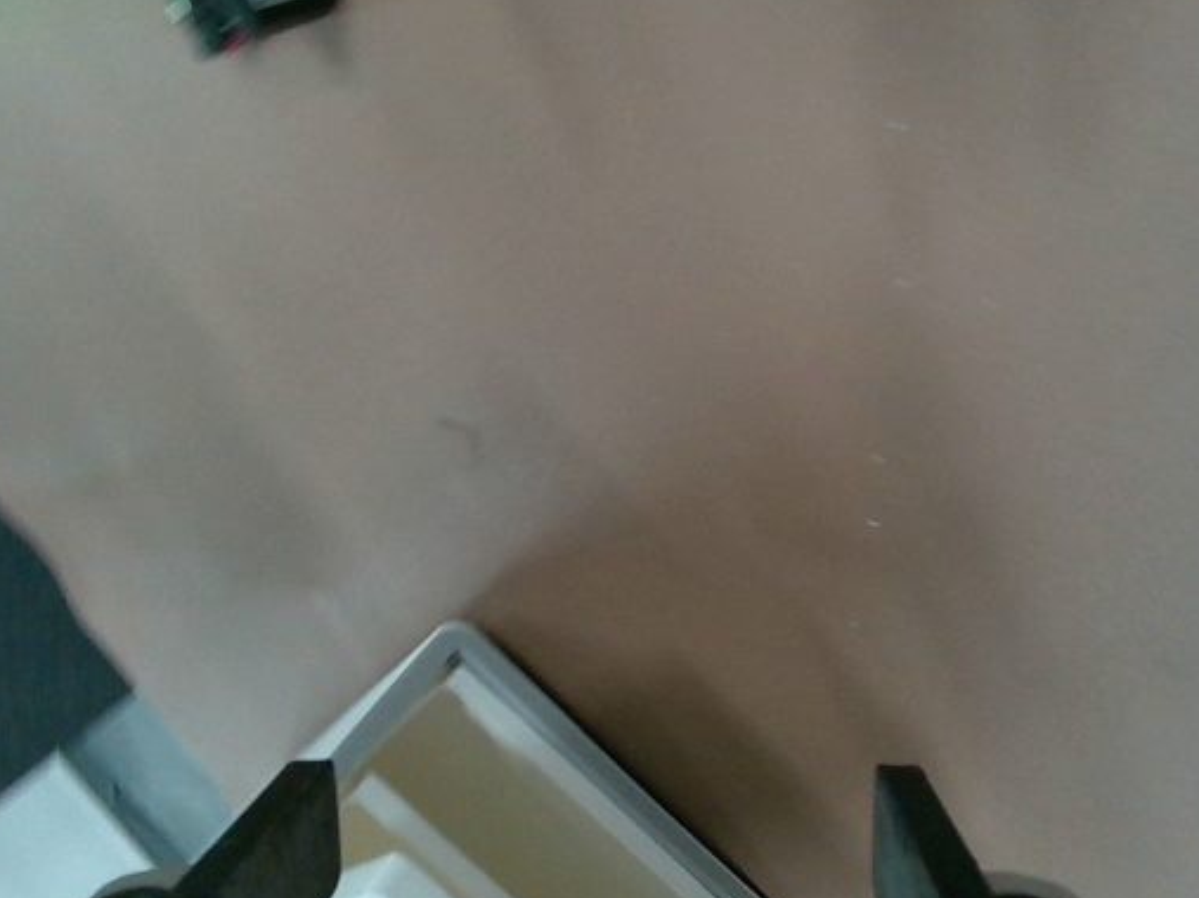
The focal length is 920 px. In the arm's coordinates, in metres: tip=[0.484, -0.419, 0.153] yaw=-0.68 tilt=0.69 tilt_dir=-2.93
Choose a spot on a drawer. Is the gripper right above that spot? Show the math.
Drawer: pixel (606, 835)
Where the gripper would land: (865, 403)
Offset right in the image ≈ -0.093 m
Offset up in the image ≈ -0.257 m
Image right, in the arm's axes = (cos(yaw), sin(yaw)) = (cos(-0.68), sin(-0.68)) = (0.778, -0.629)
Image up, in the arm's axes = (-sin(yaw), cos(yaw)) = (0.629, 0.778)
Move = offset right × image right + offset up × image up = -0.093 × (0.778, -0.629) + (-0.257) × (0.629, 0.778) = (-0.234, -0.141) m
New position = tip + move = (0.484, -0.419) + (-0.234, -0.141) = (0.250, -0.560) m
Distance to move = √((-0.234)² + (-0.141)²) = 0.273 m
Lined up (within 0.02 m)? 0.273 ≥ 0.02, so no
